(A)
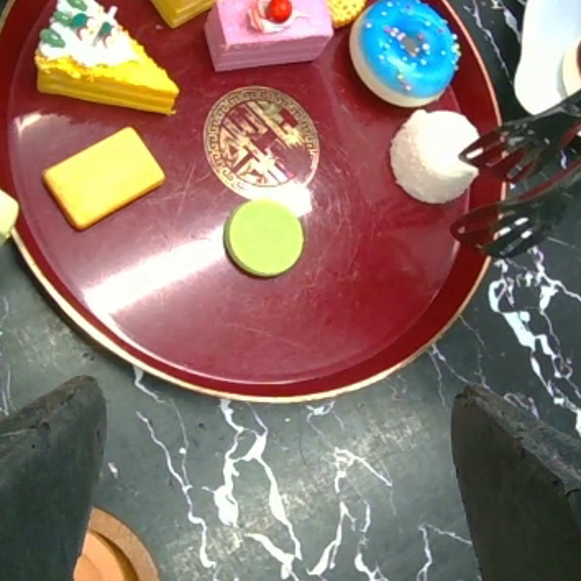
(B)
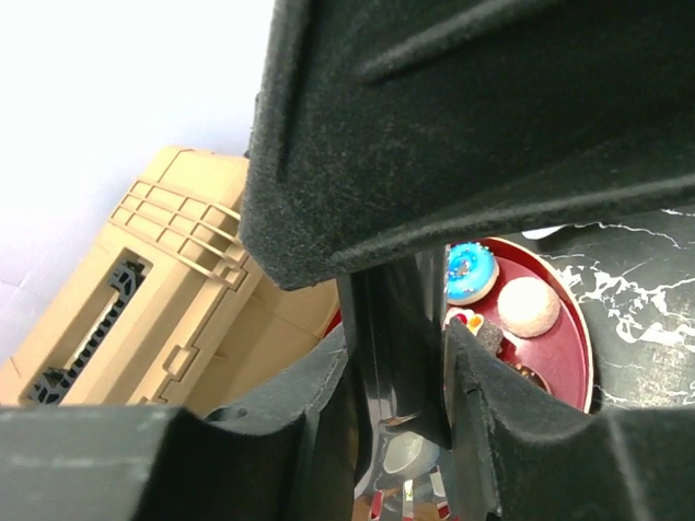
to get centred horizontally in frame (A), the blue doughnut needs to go left.
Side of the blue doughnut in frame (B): right.
